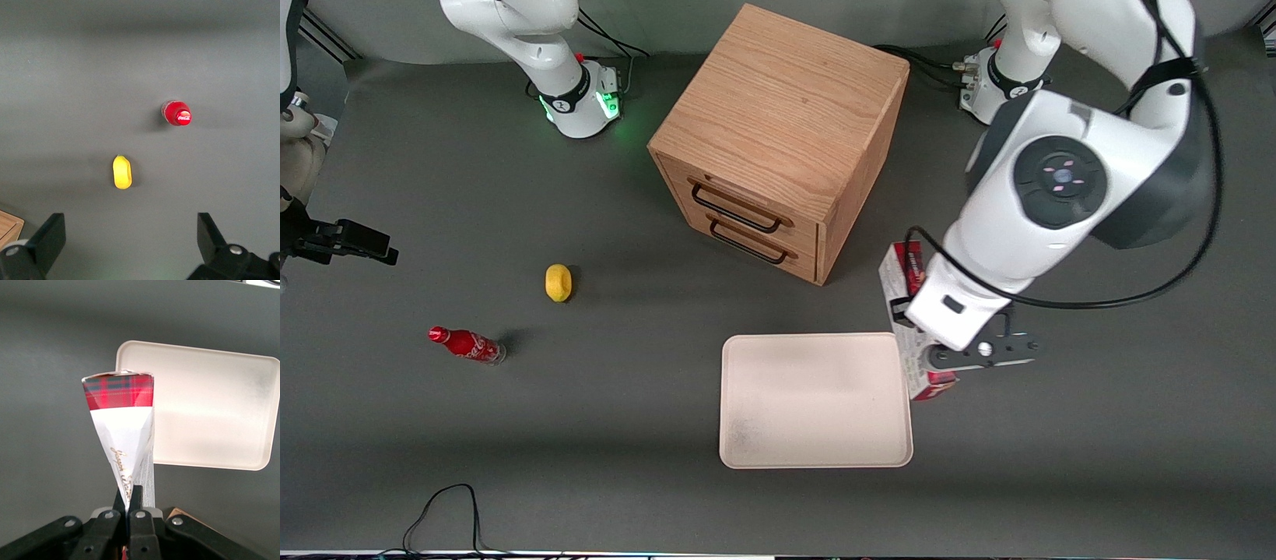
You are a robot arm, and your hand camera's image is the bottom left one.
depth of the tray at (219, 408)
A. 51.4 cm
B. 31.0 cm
A
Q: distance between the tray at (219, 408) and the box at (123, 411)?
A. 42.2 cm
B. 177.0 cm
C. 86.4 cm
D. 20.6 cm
A
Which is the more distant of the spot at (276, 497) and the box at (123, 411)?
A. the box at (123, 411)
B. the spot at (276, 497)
B
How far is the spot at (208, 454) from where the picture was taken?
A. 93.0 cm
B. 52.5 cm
B
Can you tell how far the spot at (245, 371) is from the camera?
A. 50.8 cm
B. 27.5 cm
A
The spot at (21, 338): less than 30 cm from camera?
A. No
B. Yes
A
